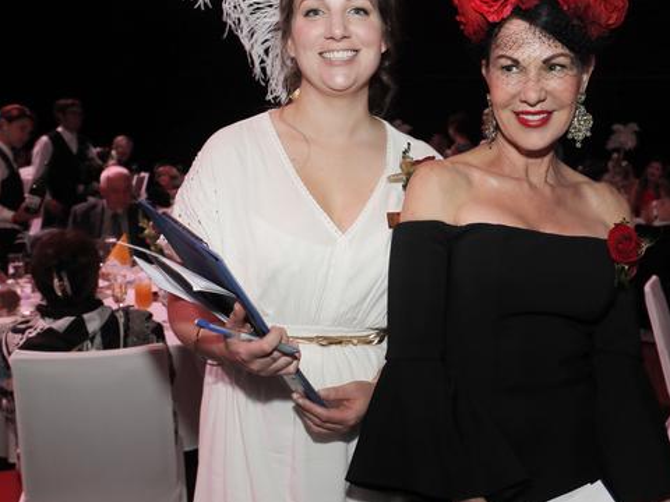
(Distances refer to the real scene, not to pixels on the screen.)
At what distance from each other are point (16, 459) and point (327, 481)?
2072mm

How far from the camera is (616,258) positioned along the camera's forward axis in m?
1.42

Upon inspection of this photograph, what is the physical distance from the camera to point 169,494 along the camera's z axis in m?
2.45

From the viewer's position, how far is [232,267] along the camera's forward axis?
5.42 ft

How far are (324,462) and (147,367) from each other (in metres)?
0.84

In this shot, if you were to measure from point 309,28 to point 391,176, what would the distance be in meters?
0.32

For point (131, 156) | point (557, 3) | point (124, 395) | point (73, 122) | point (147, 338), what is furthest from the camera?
point (131, 156)

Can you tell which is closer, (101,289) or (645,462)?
(645,462)

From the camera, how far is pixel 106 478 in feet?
7.89

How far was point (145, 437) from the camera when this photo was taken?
2.40 metres

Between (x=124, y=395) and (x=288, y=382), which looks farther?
(x=124, y=395)

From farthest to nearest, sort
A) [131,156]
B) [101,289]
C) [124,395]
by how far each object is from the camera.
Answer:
[131,156], [101,289], [124,395]

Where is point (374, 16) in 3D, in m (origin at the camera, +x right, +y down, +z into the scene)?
(0.08, -0.45, 1.68)

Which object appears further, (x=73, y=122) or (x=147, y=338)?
(x=73, y=122)

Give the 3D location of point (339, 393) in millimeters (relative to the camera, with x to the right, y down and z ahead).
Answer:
(9, 255, 1584)

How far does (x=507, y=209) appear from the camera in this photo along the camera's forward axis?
4.65ft

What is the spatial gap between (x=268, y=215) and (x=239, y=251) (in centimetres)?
9

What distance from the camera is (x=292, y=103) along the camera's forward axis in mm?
1789

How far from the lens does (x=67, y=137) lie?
7.42 meters

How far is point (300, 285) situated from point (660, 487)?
2.33ft

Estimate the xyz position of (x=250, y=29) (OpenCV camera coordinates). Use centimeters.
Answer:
(-19, -50, 200)

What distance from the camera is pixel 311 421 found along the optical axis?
158 cm

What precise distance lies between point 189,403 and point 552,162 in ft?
7.07
